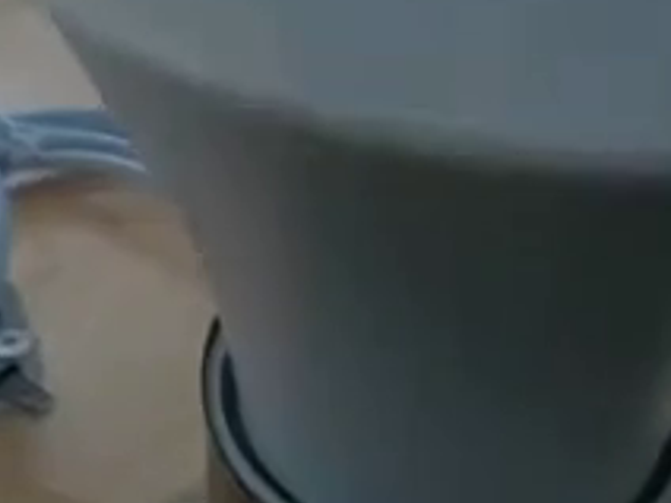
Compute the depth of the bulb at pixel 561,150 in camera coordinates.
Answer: roughly 46 mm
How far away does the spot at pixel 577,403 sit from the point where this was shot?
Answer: roughly 62 mm
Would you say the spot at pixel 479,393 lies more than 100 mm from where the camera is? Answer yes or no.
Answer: no
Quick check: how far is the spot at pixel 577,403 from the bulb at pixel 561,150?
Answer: roughly 21 mm
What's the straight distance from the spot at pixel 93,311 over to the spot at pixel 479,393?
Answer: roughly 186 mm
